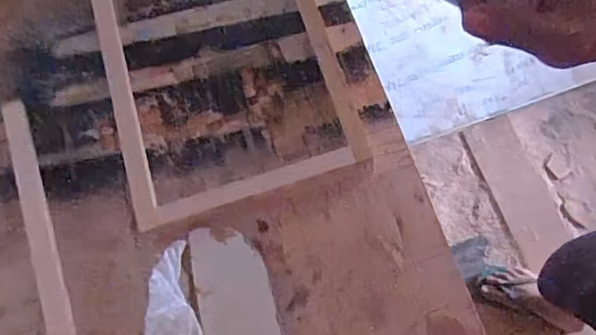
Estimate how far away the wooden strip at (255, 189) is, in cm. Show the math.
Edge pixels: (136, 222), (354, 156)
Real size ≈ 23.6 cm
Size in the image = √((354 - 136)² + (222 - 156)²) = 228 px
Focal length ≈ 550 px
Depth = focal length × real size / size in the image = 550 × 23.6 / 228 = 56.9 cm
